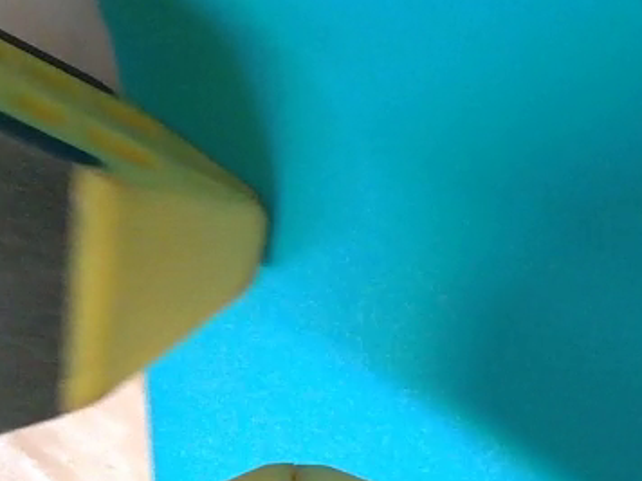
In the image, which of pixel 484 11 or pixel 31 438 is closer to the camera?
pixel 484 11

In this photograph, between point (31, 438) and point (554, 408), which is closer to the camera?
point (554, 408)

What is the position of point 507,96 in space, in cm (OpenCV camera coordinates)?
(2.3, -1.8, 9.0)

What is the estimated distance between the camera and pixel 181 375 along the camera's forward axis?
0.14 m

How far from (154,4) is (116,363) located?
0.06 m

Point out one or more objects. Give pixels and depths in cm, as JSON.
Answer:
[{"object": "sheet", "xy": [433, 155], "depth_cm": 9.8}]

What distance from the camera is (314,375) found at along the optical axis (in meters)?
0.12

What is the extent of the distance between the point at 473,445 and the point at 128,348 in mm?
52

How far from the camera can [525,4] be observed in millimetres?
86

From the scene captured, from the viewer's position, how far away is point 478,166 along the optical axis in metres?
0.10

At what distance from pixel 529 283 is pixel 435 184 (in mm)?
18

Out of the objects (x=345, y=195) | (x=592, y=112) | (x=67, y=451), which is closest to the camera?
(x=592, y=112)

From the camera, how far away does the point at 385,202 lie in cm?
10.5

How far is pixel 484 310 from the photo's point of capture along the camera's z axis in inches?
3.94

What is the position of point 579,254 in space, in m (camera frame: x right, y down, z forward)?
(0.032, 0.002, 0.090)

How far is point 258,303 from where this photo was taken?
125 mm

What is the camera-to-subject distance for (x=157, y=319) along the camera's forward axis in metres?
0.10
